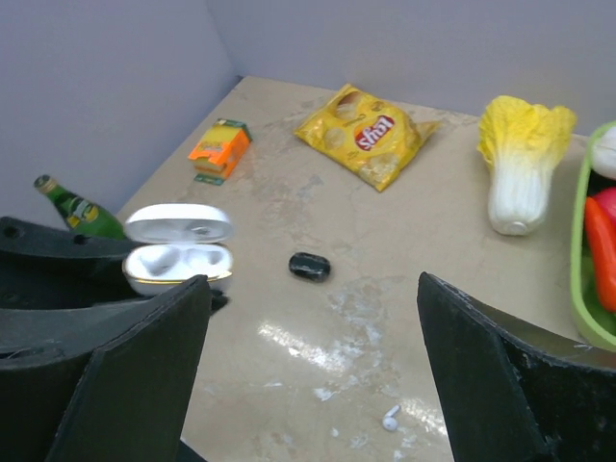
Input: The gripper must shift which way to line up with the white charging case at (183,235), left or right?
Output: Confirmed: left.
